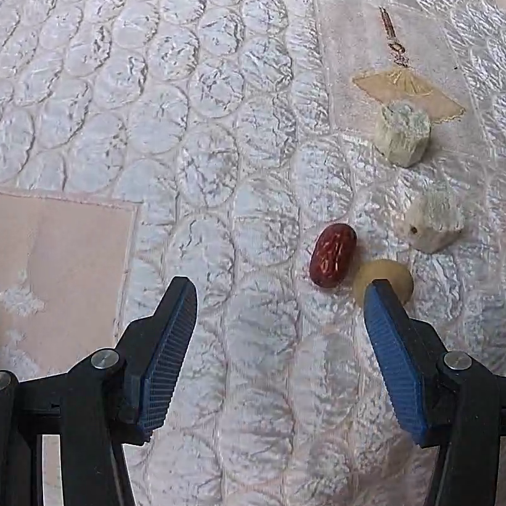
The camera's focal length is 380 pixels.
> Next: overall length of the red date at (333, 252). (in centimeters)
2.7
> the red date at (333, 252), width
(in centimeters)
1.6
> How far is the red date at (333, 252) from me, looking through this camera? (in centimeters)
15.1
